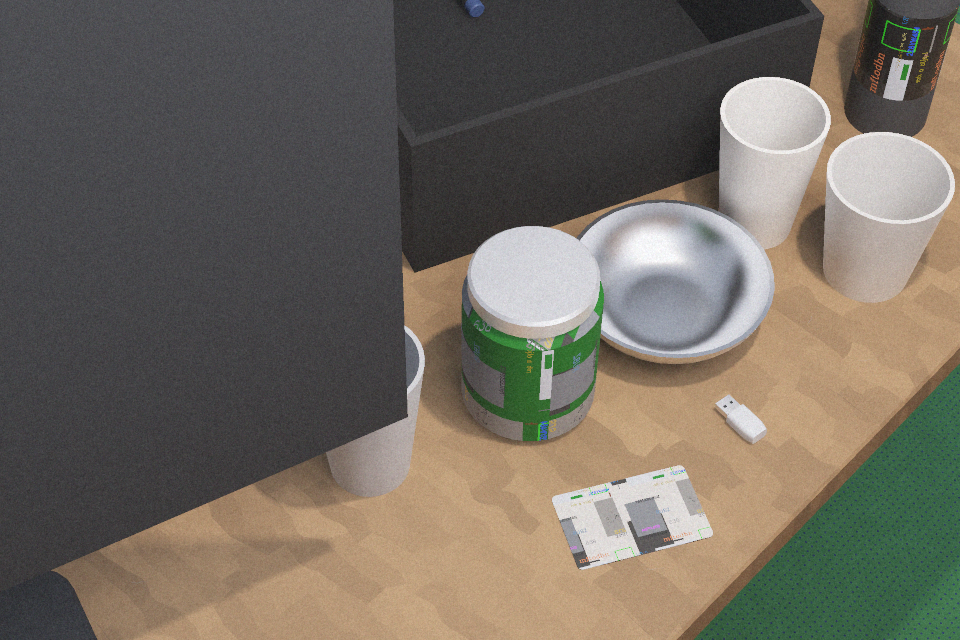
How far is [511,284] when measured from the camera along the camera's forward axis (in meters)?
1.034

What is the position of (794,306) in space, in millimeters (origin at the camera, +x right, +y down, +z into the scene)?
(209, -9, 1177)

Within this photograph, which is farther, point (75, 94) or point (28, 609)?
point (28, 609)

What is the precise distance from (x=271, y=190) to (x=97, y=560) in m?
0.365

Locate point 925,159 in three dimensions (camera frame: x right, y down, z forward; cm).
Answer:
(28.9, -10.4, 114.8)

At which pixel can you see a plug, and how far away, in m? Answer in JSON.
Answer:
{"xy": [741, 419], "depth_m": 1.105}

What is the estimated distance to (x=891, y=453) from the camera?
1982 millimetres

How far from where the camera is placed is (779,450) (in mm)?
1103

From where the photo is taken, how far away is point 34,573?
886mm

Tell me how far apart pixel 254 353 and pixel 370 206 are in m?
0.096

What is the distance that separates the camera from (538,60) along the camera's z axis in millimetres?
1322

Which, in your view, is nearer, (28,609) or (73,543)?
(73,543)

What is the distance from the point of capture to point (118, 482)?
86.8cm

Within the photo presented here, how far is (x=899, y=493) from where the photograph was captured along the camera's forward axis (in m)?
1.949

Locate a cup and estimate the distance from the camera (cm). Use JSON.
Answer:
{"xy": [764, 174], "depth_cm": 114.1}

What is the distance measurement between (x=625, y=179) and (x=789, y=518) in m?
0.275

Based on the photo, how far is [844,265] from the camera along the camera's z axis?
1.158 meters

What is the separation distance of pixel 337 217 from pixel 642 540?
34.9 centimetres

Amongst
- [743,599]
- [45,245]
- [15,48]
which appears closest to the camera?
[15,48]
